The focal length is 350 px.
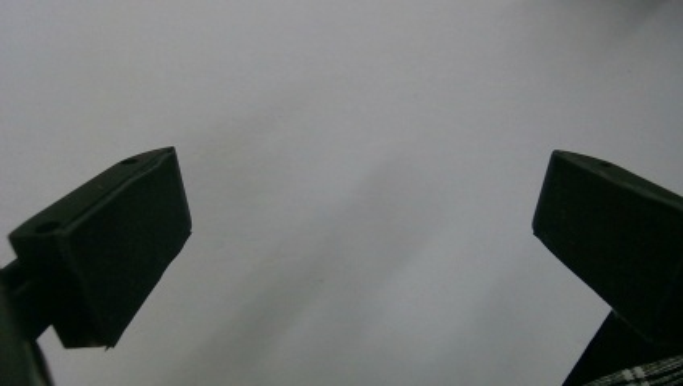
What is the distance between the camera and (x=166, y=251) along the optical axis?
0.078 metres

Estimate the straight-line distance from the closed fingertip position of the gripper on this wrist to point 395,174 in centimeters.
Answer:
8.1

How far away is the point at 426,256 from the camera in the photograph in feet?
0.549

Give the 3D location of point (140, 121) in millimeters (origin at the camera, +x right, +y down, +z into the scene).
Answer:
(-107, -38, 186)

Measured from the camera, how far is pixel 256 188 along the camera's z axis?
0.175 metres

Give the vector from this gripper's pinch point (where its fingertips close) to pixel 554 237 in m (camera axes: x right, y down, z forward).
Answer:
(0.044, 0.015, -0.028)

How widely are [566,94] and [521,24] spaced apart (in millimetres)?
63

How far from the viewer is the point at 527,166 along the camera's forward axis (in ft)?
0.640

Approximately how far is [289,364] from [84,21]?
0.761 feet

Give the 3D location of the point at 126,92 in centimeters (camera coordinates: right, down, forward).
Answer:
(-11.9, -5.6, 19.3)

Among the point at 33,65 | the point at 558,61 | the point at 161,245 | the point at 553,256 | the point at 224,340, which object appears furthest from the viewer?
the point at 558,61

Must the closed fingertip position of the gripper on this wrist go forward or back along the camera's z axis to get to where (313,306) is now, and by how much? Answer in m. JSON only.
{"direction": "forward", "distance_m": 0.045}

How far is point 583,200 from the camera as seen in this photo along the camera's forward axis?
0.071 meters

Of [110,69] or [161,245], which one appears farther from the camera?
[110,69]

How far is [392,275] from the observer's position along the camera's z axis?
0.162 metres

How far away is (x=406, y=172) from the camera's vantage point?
0.186 metres

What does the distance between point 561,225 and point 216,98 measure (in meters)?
0.179

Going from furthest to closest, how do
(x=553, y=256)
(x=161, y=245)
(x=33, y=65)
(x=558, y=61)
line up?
(x=558, y=61), (x=33, y=65), (x=553, y=256), (x=161, y=245)

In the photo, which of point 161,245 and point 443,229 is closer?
point 161,245

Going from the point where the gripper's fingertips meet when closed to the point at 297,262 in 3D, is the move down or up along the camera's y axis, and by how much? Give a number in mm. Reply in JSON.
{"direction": "down", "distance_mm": 37}

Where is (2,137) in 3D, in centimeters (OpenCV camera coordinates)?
(-17.0, -2.8, 17.4)

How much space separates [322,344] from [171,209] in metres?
0.095

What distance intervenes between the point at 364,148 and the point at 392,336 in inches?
3.76

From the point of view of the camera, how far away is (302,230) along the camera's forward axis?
0.549 feet

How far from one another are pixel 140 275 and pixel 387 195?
0.128 meters

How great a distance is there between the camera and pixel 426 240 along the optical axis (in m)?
0.171

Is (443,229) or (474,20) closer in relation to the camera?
(443,229)
